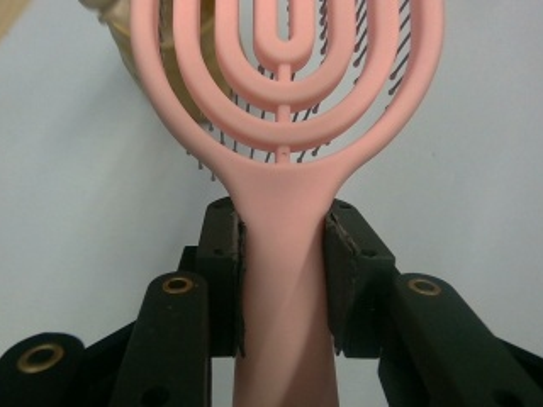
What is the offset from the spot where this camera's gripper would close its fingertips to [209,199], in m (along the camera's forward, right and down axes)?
(0.131, -0.043, -0.010)

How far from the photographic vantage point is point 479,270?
218 mm

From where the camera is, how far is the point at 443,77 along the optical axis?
26.1cm

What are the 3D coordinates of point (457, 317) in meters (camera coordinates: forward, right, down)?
(0.063, 0.031, 0.019)

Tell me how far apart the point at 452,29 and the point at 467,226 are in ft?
0.484

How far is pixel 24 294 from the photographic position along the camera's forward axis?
232mm

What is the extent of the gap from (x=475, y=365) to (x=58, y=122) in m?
0.308

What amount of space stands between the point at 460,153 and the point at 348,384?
0.515ft

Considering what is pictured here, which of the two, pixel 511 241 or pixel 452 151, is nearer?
pixel 511 241

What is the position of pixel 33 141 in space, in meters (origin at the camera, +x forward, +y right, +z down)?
(0.272, -0.185, -0.048)

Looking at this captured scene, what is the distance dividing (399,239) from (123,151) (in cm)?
19.7

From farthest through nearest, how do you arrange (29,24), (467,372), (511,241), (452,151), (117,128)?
(29,24) > (117,128) > (452,151) > (511,241) > (467,372)

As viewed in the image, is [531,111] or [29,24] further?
[29,24]

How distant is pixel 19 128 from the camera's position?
10.91 inches

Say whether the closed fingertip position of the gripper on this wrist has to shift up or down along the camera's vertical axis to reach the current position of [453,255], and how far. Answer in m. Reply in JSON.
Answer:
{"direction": "down", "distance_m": 0.023}

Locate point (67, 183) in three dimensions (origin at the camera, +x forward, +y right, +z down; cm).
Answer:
(25.7, -14.8, -1.4)

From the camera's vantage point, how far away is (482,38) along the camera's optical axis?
10.61 inches

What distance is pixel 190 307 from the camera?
0.063 meters

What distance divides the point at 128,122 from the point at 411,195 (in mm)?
205

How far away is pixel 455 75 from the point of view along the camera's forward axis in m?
0.261

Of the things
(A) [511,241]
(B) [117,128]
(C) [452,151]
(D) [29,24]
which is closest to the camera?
(A) [511,241]

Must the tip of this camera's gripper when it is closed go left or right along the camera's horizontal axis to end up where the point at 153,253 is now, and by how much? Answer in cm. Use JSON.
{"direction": "left", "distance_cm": 7.8}

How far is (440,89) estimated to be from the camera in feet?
0.849

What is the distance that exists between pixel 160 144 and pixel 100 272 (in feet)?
0.317

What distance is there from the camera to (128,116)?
27.2cm

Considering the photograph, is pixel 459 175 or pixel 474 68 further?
pixel 474 68

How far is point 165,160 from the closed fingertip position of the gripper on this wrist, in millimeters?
166
